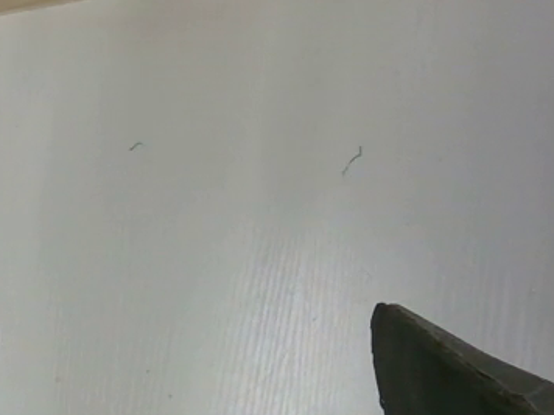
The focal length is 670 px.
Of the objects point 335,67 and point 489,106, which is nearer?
point 489,106

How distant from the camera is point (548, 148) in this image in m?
0.326

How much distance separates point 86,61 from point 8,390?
0.748 feet

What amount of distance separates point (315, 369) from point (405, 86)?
152 mm

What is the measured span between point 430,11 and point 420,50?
0.064 ft

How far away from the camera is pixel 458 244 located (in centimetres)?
33.6

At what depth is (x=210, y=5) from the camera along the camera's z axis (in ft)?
1.309

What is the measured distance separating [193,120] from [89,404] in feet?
0.621

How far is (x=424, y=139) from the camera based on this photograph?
13.67 inches

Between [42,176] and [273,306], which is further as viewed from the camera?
[42,176]

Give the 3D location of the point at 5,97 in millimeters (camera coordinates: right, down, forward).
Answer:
(-191, -78, 456)

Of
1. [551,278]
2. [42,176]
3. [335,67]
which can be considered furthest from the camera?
[42,176]

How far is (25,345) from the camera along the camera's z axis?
0.431 meters

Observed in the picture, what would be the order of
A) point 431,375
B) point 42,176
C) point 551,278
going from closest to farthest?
1. point 431,375
2. point 551,278
3. point 42,176

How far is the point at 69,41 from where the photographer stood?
0.437 meters

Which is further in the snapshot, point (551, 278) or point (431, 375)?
point (551, 278)

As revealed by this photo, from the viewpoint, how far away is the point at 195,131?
39.6 cm

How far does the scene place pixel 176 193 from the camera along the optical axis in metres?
0.397

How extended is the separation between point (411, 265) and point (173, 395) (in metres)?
0.157

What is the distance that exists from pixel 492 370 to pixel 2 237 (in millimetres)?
408

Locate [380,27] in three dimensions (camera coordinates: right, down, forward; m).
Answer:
(0.051, -0.092, 0.360)

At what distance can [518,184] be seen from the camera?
329 millimetres

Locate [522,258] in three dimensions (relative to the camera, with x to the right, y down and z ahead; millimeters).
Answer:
(111, 24, 326)
